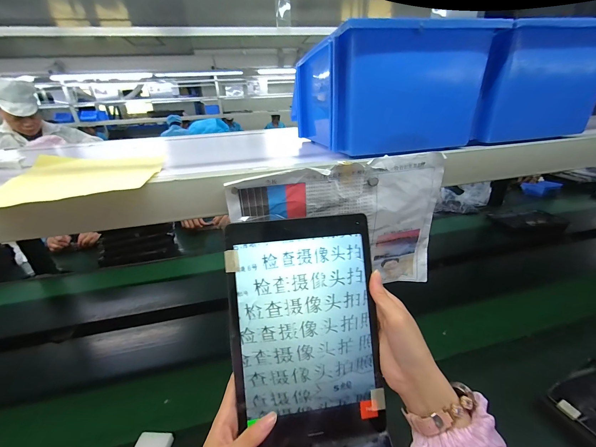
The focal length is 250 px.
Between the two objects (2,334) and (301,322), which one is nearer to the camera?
(301,322)

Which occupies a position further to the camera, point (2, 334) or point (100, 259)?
point (100, 259)

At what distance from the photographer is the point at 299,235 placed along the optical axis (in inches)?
11.51

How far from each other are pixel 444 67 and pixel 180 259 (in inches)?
42.12

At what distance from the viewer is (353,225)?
0.985 feet

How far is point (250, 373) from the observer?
27.6 cm

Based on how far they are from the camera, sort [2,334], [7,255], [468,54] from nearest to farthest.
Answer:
[468,54]
[2,334]
[7,255]

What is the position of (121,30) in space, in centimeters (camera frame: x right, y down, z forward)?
(-53.6, -58.4, 76.6)

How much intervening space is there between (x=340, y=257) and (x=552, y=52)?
361mm

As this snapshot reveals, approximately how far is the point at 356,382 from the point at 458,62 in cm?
40.2

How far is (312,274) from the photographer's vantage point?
0.955ft

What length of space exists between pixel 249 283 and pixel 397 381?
19.0 cm

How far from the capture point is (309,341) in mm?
286

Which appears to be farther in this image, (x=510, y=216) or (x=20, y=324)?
(x=510, y=216)

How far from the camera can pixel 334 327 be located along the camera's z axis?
291 millimetres

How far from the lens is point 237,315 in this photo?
0.28 meters

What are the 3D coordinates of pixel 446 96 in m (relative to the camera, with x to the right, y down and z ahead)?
(0.195, -0.168, 0.332)

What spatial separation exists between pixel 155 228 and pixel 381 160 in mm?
990

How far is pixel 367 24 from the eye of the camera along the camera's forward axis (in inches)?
10.44

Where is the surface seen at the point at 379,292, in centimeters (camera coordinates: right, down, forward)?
(9.0, 7.7, 28.1)

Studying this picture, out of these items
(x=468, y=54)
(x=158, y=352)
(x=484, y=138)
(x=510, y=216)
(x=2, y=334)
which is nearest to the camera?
(x=468, y=54)

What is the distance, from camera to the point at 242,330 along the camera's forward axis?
0.28 m

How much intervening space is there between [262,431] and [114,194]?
282 millimetres
